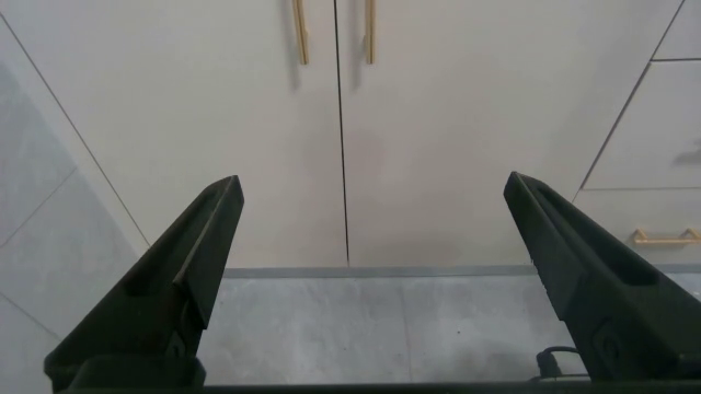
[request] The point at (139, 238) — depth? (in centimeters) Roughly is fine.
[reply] Approximately 67 cm.
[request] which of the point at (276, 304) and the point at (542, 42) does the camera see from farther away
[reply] The point at (276, 304) is deeper.
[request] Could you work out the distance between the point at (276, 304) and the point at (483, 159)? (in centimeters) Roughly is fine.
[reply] I get 53 cm.
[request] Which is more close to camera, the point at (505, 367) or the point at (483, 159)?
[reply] The point at (483, 159) is in front.
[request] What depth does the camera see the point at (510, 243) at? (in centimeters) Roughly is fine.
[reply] Approximately 70 cm.
